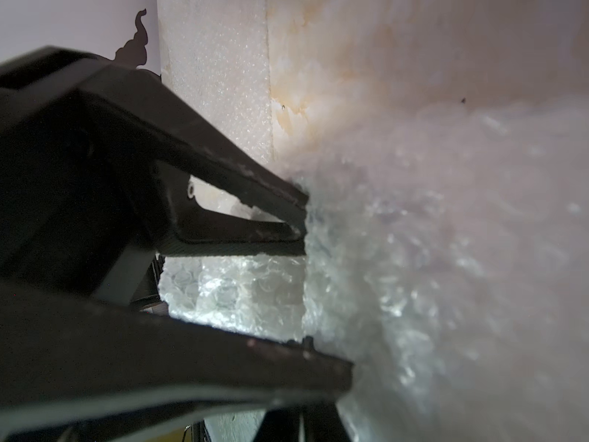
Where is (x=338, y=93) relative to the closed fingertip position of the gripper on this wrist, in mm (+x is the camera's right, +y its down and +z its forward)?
(27, -130, 70)

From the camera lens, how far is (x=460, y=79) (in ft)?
0.362

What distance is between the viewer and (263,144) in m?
0.249

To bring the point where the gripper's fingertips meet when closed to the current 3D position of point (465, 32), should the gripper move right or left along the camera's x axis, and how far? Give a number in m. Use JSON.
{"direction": "right", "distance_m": 0.073}

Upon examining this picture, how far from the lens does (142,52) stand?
533 millimetres

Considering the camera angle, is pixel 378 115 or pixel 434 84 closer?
pixel 434 84

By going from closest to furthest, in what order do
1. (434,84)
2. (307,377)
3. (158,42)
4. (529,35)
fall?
(307,377) → (529,35) → (434,84) → (158,42)

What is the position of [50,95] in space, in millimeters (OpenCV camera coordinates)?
(-61, -29, 63)

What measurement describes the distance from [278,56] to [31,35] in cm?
52.5

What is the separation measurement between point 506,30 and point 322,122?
0.109 m

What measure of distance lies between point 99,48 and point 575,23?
684mm

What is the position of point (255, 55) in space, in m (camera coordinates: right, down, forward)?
(-0.037, -0.149, 0.236)

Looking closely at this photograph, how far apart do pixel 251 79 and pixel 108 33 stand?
0.455m

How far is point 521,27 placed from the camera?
9.2 cm

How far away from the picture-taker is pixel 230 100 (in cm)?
29.2

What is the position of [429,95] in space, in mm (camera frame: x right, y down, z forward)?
(69, -59, 122)

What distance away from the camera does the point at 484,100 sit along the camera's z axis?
0.105 metres

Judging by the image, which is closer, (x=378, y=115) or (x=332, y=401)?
(x=332, y=401)

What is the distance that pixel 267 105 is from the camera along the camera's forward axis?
0.767 feet

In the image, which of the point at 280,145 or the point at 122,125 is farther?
the point at 280,145

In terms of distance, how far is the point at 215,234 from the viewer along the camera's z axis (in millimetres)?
109

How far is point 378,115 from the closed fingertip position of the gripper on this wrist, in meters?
0.127

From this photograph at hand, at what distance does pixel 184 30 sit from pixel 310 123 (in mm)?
327

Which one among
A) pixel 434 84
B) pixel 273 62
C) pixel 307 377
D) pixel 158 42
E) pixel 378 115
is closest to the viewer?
pixel 307 377

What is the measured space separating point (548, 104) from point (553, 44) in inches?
0.77

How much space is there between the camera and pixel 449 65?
113 millimetres

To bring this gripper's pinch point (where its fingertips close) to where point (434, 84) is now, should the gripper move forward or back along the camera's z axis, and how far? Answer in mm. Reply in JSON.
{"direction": "forward", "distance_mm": 23}
